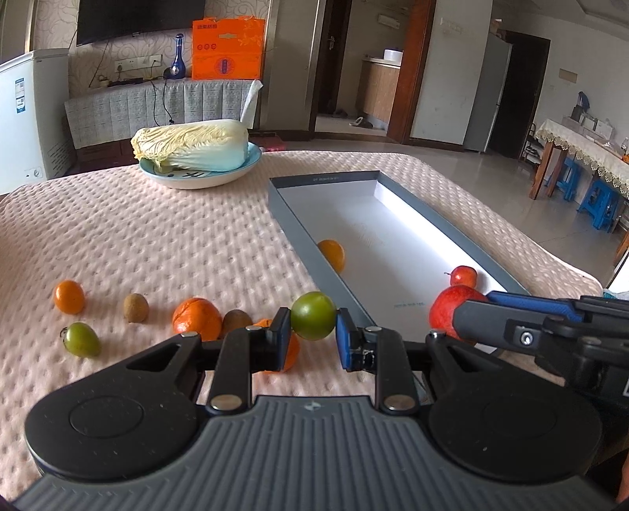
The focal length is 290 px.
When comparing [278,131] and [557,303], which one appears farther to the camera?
[278,131]

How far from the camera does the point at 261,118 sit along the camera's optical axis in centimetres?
200.3

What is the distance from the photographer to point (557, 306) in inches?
4.23

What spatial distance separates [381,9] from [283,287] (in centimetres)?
388.0

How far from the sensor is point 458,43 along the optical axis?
2042mm

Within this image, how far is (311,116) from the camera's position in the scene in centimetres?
214.8

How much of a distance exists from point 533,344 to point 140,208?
420mm

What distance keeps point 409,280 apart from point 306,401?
25.2 centimetres

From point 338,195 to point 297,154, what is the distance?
21.0 centimetres

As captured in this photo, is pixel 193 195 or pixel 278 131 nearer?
pixel 193 195

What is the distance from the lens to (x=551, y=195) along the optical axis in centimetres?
233.6

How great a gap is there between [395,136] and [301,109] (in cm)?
105.9

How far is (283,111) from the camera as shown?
203.2cm

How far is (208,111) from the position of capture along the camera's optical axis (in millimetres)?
1497

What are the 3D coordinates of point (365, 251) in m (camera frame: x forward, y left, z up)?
(0.323, -0.058, -0.005)

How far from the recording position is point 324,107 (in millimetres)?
3263

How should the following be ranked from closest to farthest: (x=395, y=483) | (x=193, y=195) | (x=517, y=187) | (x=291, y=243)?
1. (x=395, y=483)
2. (x=291, y=243)
3. (x=193, y=195)
4. (x=517, y=187)

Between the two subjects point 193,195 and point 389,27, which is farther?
point 389,27

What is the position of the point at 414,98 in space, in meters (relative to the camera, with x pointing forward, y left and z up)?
(2.323, -0.927, 1.356)

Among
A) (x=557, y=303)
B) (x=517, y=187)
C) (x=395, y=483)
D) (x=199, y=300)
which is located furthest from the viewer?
(x=517, y=187)

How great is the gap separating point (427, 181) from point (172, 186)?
1.514 ft

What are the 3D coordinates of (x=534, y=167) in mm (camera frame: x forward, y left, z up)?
(3038, -3005, 1070)

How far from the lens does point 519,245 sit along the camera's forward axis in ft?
1.265
